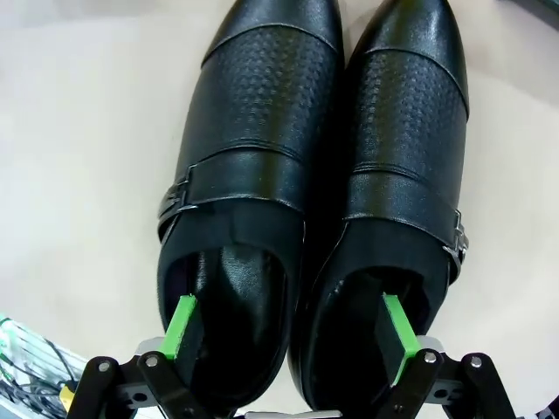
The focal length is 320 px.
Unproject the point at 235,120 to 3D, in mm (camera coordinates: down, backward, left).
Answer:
(-43, -136, 20)

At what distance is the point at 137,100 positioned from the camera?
0.199 metres

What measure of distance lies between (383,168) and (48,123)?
256 millimetres

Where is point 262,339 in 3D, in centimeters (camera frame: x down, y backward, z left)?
(5.2, -12.8, 0.8)

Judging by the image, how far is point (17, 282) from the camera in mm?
249

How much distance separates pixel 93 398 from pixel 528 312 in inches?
12.59

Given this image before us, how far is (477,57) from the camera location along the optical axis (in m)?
0.174

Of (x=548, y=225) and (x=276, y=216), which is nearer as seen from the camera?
(x=276, y=216)

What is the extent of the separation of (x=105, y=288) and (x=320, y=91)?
0.747ft

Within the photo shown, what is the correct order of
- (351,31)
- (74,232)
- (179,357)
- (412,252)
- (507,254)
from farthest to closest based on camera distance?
(74,232) > (507,254) > (351,31) > (412,252) > (179,357)

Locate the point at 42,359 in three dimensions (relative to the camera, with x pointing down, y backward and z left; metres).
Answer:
(0.287, -0.459, 0.475)

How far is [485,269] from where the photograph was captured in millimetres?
210

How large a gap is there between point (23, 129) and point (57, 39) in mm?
85

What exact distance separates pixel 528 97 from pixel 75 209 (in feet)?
1.210

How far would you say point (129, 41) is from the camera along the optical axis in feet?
0.620

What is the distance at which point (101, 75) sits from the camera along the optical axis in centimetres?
19.6

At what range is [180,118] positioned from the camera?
201mm

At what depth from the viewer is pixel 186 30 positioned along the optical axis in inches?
7.31

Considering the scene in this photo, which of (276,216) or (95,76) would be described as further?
(95,76)

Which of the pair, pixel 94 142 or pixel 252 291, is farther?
pixel 94 142

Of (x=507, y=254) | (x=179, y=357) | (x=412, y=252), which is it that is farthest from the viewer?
(x=507, y=254)

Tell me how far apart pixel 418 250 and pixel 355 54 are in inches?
4.34

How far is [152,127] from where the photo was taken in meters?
0.203
